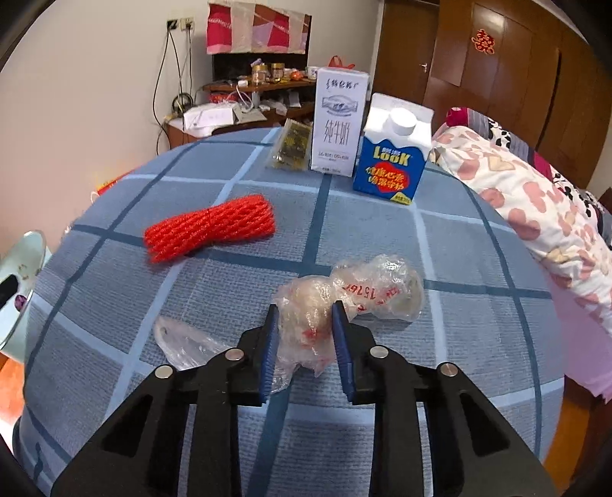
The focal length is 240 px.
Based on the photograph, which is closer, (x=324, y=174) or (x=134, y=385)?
(x=134, y=385)

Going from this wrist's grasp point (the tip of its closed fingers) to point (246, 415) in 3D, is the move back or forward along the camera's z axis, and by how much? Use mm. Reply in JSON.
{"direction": "back", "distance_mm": 21}

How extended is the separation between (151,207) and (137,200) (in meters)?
0.032

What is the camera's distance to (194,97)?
3.752 ft

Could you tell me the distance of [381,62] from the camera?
105.67 inches

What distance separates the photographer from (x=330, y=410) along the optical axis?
113 millimetres

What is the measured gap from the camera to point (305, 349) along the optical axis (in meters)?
0.118

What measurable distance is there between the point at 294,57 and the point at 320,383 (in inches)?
80.12

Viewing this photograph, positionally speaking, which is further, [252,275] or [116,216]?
[116,216]

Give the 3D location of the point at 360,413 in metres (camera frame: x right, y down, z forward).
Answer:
(0.034, 0.095, 0.112)

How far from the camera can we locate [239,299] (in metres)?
0.161

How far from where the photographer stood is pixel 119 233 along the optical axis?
0.625 ft

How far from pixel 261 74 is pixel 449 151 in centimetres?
106.0

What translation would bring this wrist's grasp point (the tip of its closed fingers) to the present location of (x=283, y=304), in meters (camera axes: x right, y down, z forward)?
(-0.012, -0.008, -0.003)

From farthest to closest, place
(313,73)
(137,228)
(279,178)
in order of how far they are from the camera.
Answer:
(313,73)
(279,178)
(137,228)

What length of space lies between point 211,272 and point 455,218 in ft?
0.877

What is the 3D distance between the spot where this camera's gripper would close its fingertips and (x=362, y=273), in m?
0.043

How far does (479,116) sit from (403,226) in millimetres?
1464

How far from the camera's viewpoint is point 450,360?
0.429ft

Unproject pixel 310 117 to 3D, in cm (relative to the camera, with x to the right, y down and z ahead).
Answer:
(5.7, -100.4, 158.4)

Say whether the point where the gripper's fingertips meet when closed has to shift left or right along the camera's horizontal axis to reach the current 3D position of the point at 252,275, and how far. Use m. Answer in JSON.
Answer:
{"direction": "left", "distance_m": 0.039}

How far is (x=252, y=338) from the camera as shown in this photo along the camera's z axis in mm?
92

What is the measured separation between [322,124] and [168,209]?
0.193 m

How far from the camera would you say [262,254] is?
191 mm

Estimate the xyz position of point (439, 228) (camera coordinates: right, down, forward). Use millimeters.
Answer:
(148, -24, 225)

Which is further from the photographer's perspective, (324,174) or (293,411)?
(324,174)

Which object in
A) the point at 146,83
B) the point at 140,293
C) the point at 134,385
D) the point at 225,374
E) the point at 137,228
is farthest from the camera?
the point at 146,83
